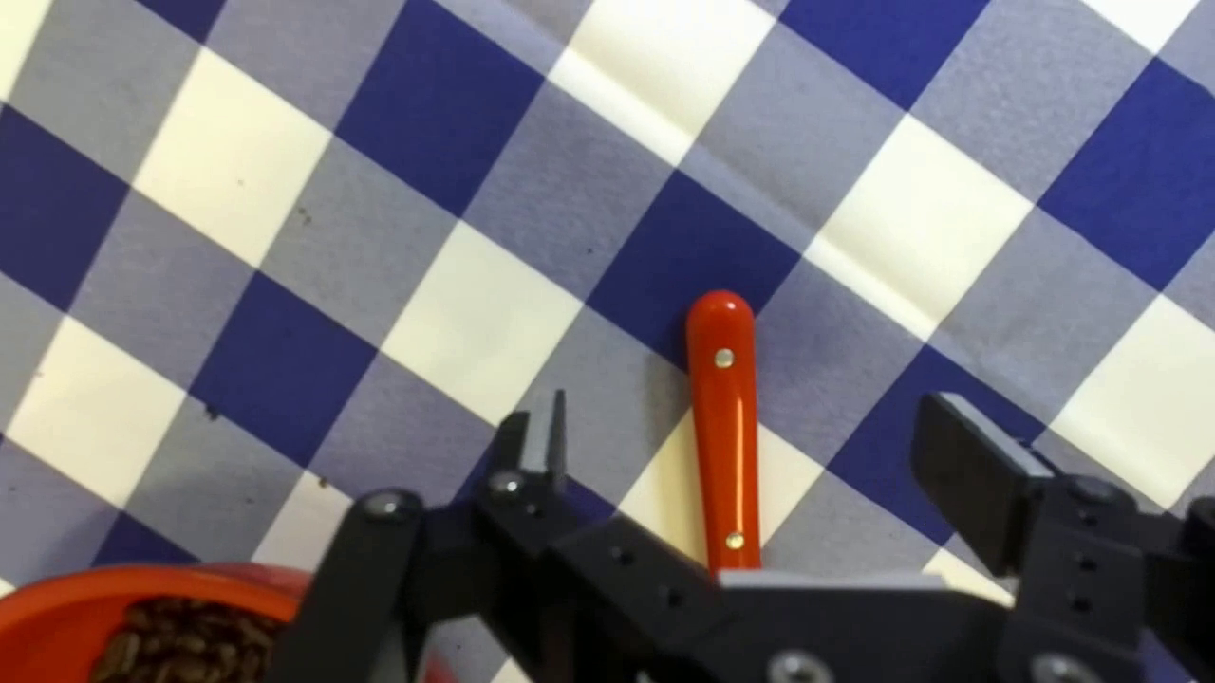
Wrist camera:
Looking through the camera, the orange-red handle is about 18.1 centimetres away.
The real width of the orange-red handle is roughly 1.6 centimetres.
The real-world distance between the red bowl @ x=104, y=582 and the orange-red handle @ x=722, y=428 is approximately 14.4 centimetres.
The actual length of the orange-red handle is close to 7.6 centimetres.
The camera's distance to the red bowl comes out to 14.9 centimetres.
